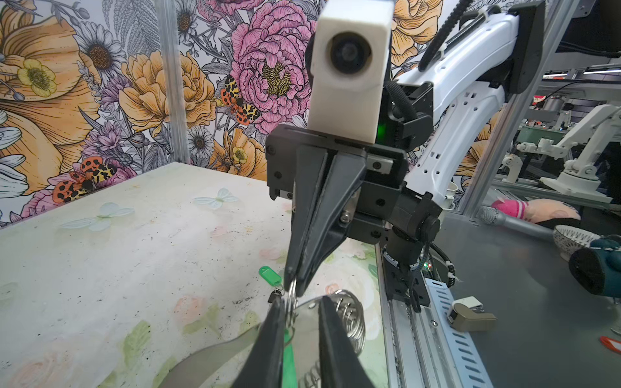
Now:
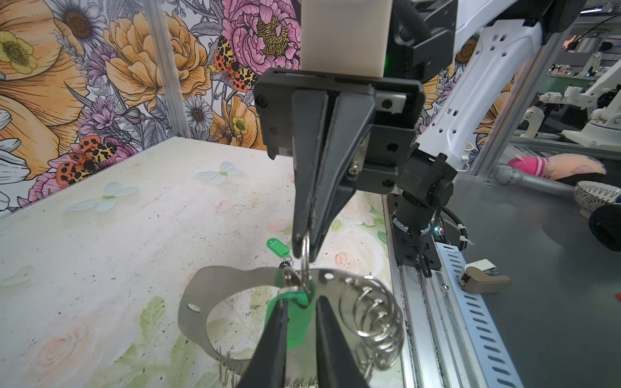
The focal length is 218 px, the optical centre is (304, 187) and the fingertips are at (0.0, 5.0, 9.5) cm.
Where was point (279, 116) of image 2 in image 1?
[285, 164]
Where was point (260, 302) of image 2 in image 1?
[249, 331]
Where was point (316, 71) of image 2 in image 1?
[319, 131]
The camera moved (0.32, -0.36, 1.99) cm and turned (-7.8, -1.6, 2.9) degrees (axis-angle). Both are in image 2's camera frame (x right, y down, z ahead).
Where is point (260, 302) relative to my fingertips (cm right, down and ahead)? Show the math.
Match in image 1: (249, 331)
Lens distortion: small
Corrected for the turn = (249, 331) rotated by (7.8, 1.6, -2.9) degrees = (265, 293)
Disparity in y = 293 - 302 = -9 px, too small to triangulate
Depth by eye ≈ 30.4 cm
Right of the camera ≈ -6.0 cm
Down from the camera ≈ 15.1 cm
Offset = (right, down, depth) - fingertips = (-6.0, 15.1, 30.4) - (0.0, 5.0, 9.5) = (-6.0, 10.1, 20.9) cm
Would the fingertips close on that exact spot? no
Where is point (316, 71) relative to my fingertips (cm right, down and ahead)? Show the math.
Match in image 1: (319, 131)
Lens distortion: small, but non-square pixels can throw off triangulation
Depth by eye ≈ 13.8 cm
Right of the camera ≈ 0.8 cm
Down from the camera ≈ -6.9 cm
Offset = (right, down, depth) - fingertips = (0.8, -6.9, 13.8) - (0.0, 5.0, 9.5) = (0.8, -11.9, 4.3) cm
Would the fingertips close on that exact spot? no
